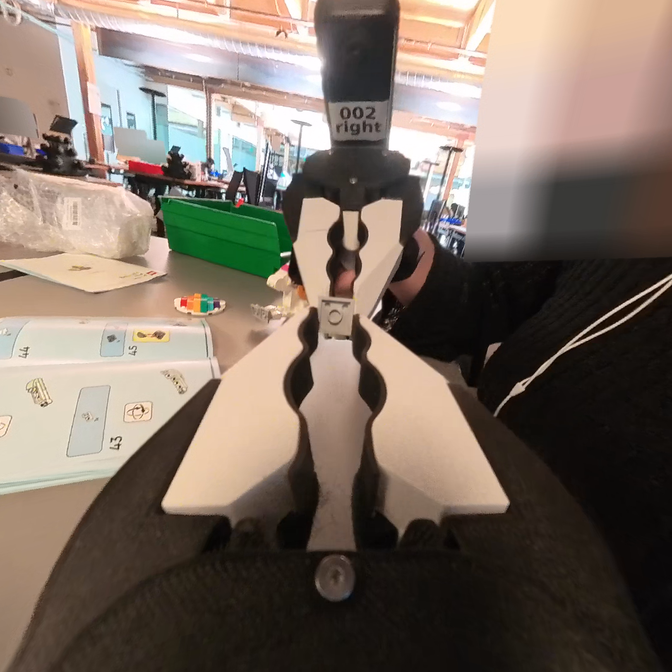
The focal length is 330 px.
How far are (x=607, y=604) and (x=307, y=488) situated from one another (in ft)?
0.57

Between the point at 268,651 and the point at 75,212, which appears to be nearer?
the point at 268,651

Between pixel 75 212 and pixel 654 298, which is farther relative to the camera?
pixel 75 212

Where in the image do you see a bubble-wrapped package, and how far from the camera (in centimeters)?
[50, 215], 56.4 centimeters

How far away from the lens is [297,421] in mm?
81

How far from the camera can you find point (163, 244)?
29.56 inches

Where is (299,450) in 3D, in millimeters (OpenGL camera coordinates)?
(-8, -26, -73)

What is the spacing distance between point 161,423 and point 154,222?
531 mm

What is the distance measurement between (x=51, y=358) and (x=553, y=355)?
0.40 metres

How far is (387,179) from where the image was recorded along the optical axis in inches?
8.74

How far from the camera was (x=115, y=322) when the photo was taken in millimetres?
329

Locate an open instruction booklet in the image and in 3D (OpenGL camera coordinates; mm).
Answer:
(71, 404), at (-174, -47, -220)

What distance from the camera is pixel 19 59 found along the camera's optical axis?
5.22 meters

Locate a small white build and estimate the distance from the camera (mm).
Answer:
(282,288), 415 mm

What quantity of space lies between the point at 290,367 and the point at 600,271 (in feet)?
0.89

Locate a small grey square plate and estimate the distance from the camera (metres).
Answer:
(334, 317), 0.148 metres

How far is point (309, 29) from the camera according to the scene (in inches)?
192.48

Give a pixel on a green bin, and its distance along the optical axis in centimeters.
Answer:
(222,237), 64.0 centimeters

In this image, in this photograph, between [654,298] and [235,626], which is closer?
[235,626]

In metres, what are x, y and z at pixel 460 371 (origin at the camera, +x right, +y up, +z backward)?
(0.148, -0.045, -0.393)

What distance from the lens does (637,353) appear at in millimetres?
199

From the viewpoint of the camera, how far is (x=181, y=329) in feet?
1.11
